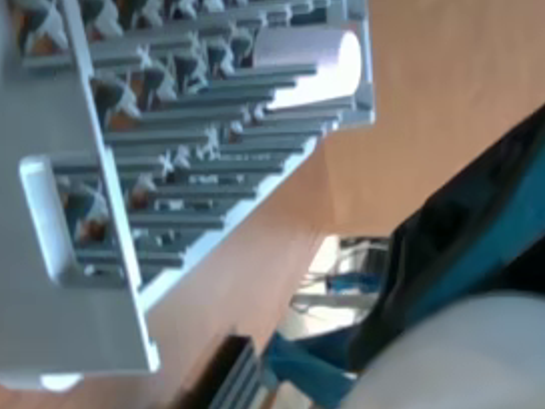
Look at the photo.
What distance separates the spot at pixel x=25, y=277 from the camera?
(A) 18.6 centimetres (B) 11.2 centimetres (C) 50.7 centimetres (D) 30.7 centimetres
(D) 30.7 centimetres

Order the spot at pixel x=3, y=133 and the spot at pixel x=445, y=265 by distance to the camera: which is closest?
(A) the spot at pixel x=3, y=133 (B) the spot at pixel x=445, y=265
(B) the spot at pixel x=445, y=265

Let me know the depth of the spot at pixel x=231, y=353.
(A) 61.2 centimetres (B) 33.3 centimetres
(A) 61.2 centimetres

